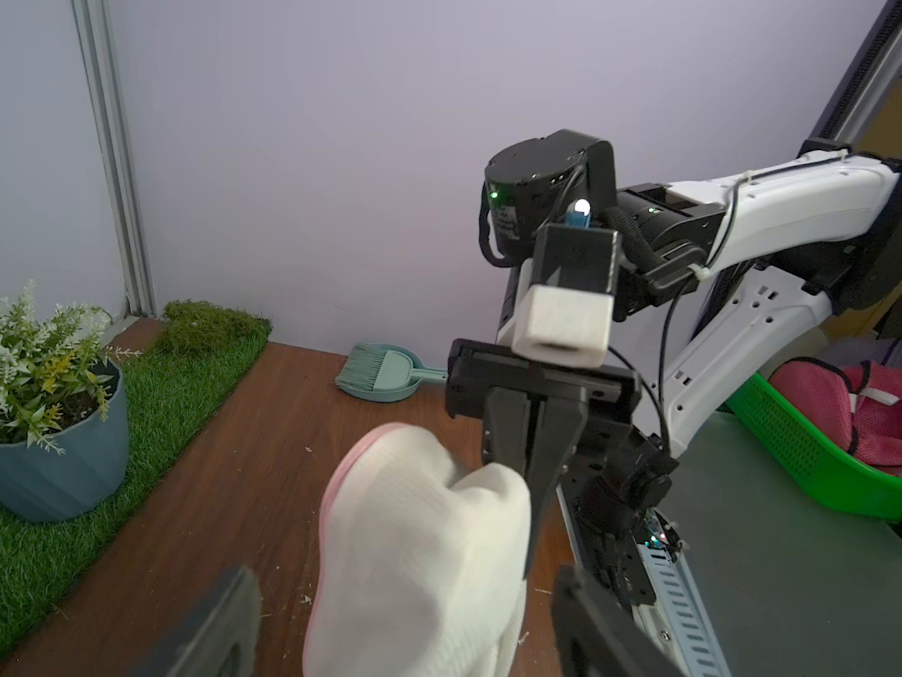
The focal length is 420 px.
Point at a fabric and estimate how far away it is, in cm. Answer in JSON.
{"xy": [417, 610], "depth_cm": 12.7}
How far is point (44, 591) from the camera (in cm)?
36.9
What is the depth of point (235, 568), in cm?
41.9
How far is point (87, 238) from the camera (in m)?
0.60
